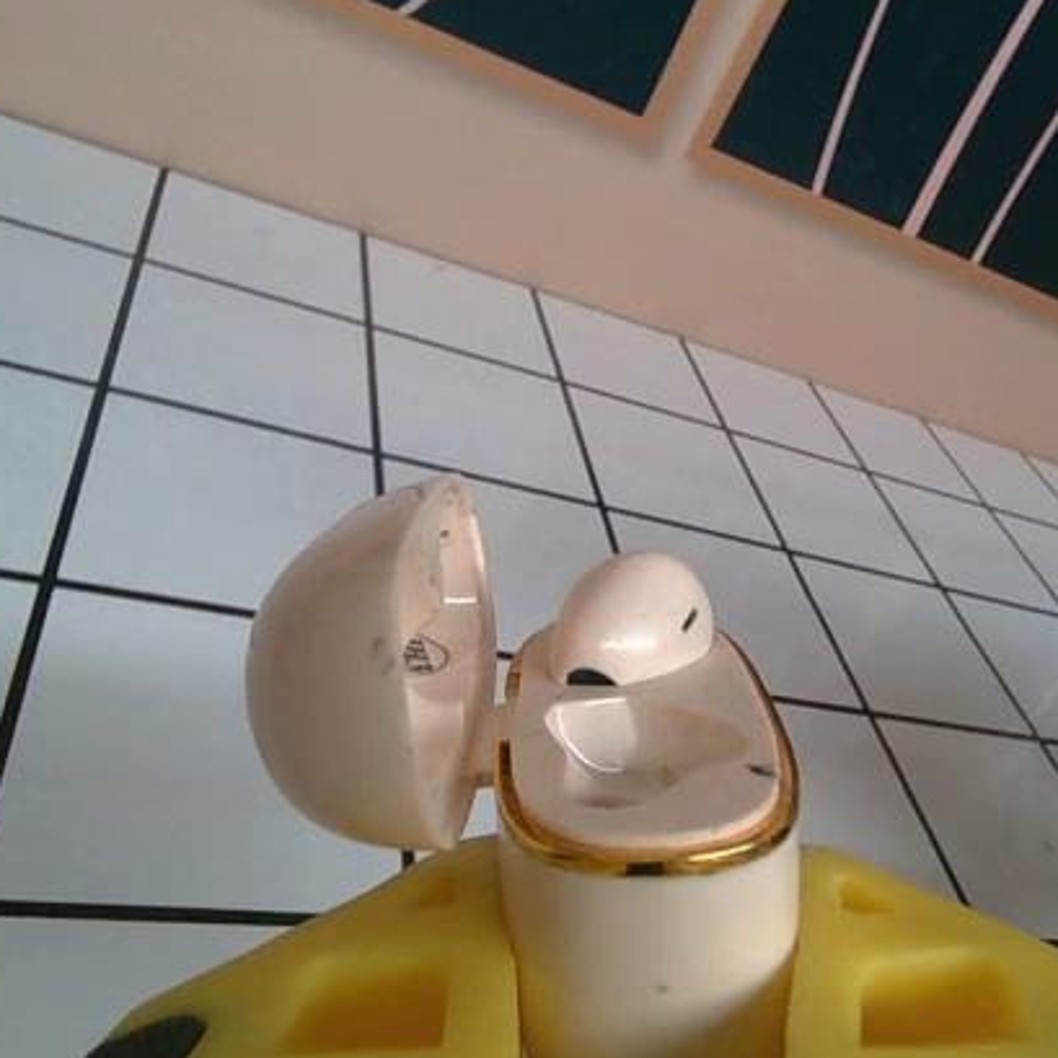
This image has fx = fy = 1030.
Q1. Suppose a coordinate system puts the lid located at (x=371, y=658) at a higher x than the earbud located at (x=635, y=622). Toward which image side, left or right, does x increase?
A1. left

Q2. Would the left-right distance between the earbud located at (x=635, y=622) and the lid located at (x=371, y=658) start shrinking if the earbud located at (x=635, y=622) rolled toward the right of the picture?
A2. no

